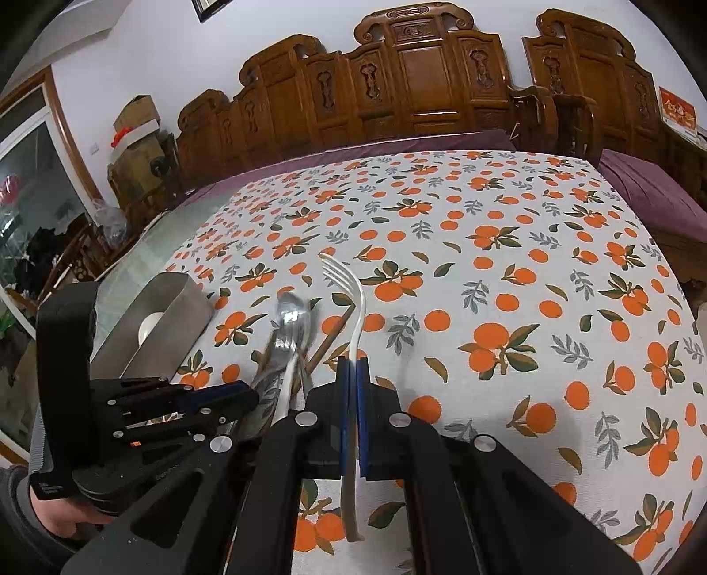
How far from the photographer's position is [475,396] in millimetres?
156

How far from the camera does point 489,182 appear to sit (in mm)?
340

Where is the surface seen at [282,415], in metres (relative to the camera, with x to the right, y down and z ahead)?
(-0.051, 0.086, 0.182)

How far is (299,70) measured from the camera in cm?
95.9

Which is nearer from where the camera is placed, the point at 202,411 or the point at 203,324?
the point at 202,411

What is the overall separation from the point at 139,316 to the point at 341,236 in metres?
0.303

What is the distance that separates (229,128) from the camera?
1287mm

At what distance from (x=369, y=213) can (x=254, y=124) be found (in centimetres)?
133.8

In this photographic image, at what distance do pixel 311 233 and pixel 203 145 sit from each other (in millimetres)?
1695

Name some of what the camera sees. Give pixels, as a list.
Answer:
- white fork (359, 312)

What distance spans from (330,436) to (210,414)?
113mm

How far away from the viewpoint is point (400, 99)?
91.3 centimetres

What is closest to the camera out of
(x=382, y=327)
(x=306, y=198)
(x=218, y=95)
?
(x=382, y=327)

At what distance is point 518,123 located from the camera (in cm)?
68.1

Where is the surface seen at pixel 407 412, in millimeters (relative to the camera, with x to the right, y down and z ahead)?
(36, 73, 164)

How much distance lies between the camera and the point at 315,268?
299mm

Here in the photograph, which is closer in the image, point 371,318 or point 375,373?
point 375,373

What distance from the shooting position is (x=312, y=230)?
14.38 inches
